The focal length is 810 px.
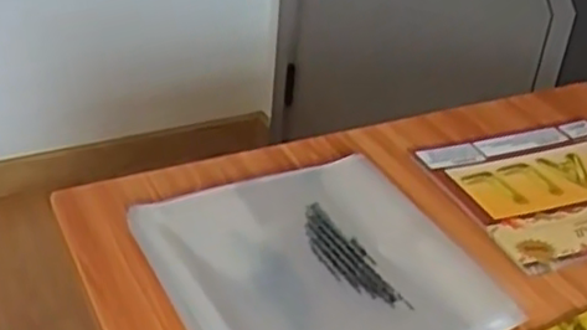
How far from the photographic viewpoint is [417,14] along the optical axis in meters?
1.679

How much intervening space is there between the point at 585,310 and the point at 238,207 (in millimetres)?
253

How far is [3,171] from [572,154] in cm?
136.0

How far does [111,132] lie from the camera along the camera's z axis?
204.4 centimetres

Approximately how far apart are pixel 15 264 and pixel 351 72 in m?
0.838

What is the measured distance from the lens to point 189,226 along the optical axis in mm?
588

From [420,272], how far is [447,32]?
118.2cm

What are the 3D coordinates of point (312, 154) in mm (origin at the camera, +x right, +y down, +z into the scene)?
(16, -9, 694)

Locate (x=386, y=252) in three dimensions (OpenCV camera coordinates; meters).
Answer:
(0.066, 0.062, 0.571)

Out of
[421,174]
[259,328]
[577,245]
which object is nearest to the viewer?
[259,328]

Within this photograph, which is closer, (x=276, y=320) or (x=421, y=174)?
(x=276, y=320)

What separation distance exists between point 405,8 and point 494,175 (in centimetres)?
106.2

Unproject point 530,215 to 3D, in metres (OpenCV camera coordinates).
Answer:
(0.184, 0.039, 0.632)

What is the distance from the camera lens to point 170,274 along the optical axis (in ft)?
1.806

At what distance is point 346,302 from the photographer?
0.535m

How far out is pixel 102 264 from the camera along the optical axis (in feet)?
1.844

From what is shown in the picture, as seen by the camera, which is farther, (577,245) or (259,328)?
(577,245)

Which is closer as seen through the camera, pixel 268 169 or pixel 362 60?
pixel 268 169

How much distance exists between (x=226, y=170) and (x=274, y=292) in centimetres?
16.2

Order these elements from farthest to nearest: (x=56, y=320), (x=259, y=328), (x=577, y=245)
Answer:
(x=56, y=320)
(x=577, y=245)
(x=259, y=328)

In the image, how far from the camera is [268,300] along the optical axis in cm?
52.4

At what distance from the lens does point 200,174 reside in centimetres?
65.3

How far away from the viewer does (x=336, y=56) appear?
69.68 inches
